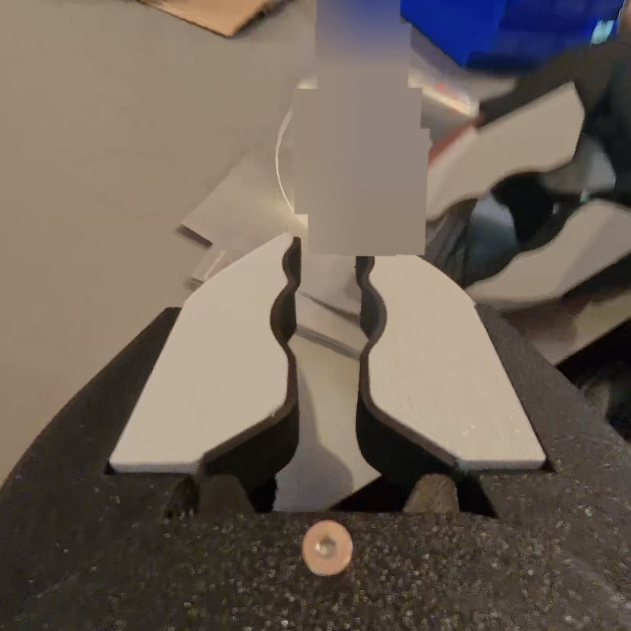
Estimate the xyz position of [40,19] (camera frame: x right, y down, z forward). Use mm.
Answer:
(-181, -196, 257)

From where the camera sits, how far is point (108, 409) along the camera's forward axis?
0.246 feet

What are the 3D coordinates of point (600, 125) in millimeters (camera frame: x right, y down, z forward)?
(114, -76, 153)

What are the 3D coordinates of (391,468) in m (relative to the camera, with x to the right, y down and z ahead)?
(0.014, 0.027, 0.076)

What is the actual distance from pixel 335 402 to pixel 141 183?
0.145 meters

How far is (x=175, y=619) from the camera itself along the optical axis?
0.049 m

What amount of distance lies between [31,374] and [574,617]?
6.36 inches

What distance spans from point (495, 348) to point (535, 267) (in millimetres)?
105

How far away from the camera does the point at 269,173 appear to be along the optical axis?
23.8 cm

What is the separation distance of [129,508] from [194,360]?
28mm

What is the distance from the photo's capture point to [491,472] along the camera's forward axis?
0.212 feet

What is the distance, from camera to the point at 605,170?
0.562ft

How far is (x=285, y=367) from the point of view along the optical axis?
8.1 centimetres

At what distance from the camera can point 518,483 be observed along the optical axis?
0.062m

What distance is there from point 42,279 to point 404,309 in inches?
5.87

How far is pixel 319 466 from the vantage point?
0.159m

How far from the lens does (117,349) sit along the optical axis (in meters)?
0.161
